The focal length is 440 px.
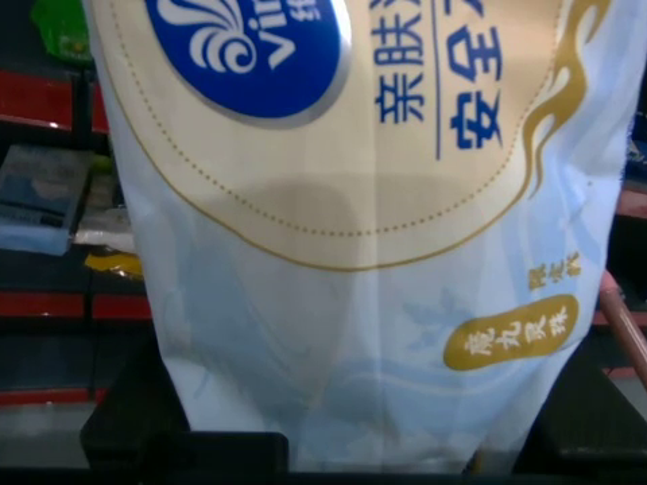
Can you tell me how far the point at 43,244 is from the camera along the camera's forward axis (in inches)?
24.42

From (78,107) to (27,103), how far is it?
3.7cm

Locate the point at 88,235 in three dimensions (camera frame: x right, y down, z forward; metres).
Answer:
(-0.348, -0.011, 0.634)

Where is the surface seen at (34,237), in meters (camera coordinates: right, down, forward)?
(-0.413, -0.007, 0.607)

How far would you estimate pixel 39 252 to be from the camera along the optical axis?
63.0cm

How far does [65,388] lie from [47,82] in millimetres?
785

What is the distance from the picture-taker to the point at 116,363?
935 millimetres

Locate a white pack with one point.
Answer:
(364,270)

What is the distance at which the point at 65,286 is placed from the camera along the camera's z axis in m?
0.631

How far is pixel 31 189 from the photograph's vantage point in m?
0.630

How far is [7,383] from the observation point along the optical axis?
0.870m

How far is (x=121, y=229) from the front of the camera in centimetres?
65.0

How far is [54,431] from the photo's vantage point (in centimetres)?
92.4
